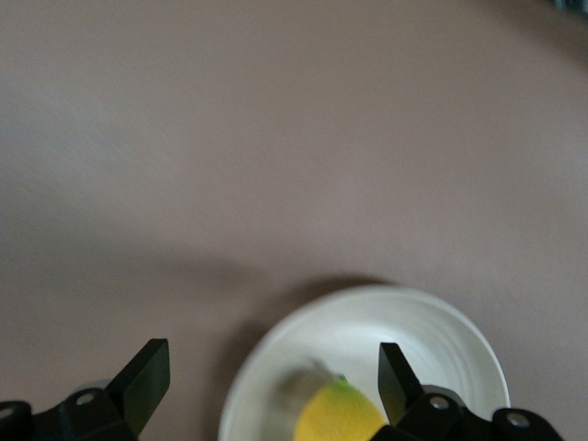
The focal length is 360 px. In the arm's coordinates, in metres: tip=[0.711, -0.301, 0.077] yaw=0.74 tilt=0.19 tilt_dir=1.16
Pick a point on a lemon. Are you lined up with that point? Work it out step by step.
Lemon: pixel (340, 413)
Spot straight below the gripper: (261, 313)
Error right in the picture ≈ 0.043 m
Error up in the picture ≈ -0.051 m
Picture right, in the arm's axes = (cos(yaw), sin(yaw)) = (cos(0.74), sin(0.74)) = (0.738, 0.674)
Picture up, in the arm's axes = (-sin(yaw), cos(yaw)) = (-0.674, 0.738)
Move = error right * picture right + error up * picture up = 0.043 * (0.738, 0.674) + (-0.051) * (-0.674, 0.738) = (0.066, -0.009) m
New position = tip + move = (0.711, -0.301) + (0.066, -0.009) = (0.777, -0.310) m
Length of the move = sqrt(0.066^2 + (-0.009)^2) = 0.067 m
Lined up (within 0.02 m)? 0.067 >= 0.02, so no
